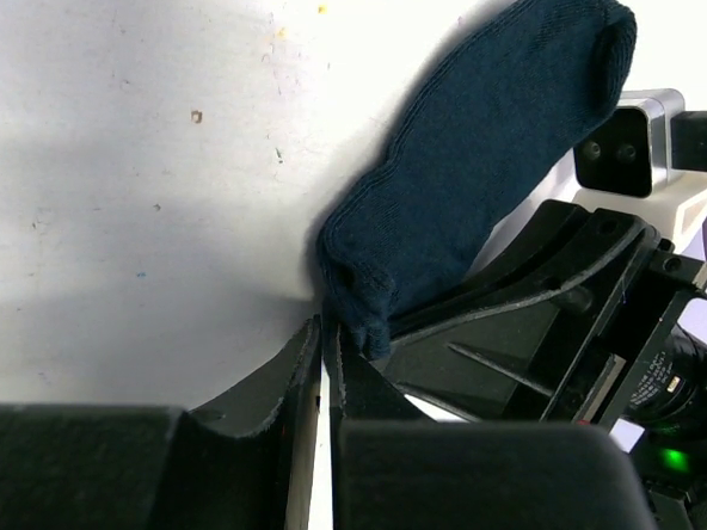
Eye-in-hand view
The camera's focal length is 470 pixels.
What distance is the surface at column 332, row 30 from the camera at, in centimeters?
12cm

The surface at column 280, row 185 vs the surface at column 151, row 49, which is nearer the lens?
the surface at column 151, row 49

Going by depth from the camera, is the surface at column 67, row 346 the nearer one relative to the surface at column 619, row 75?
yes

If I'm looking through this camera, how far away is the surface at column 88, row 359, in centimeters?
11cm

